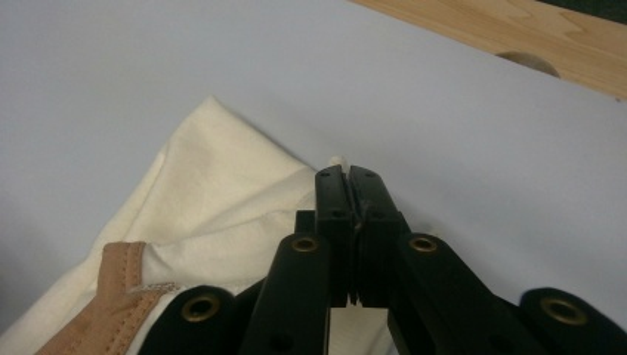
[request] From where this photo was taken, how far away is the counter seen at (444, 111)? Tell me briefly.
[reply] 18.0 cm or so.
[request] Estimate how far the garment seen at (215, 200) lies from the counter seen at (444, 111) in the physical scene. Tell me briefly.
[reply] Roughly 13.2 cm.
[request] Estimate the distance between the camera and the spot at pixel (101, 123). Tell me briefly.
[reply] 19.8 cm.
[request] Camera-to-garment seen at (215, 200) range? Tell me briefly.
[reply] 15.4 cm.
